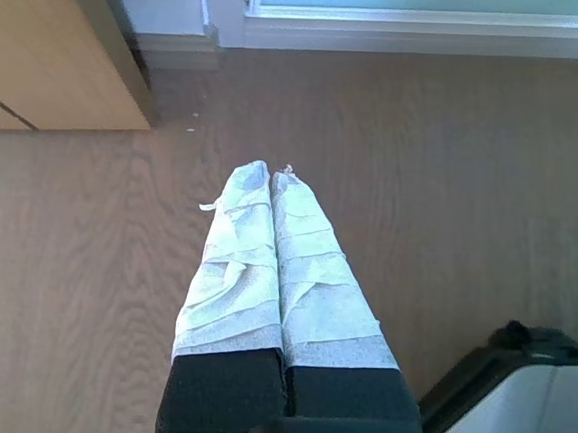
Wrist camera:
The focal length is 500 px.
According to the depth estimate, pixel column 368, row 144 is 27 inches from the camera.
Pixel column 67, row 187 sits 25 inches from the camera.
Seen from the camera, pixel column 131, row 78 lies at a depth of 20 inches.
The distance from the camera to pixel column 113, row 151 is 25 inches.
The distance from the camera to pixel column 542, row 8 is 25 inches.
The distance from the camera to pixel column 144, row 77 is 26 inches.
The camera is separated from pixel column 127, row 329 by 25 inches.
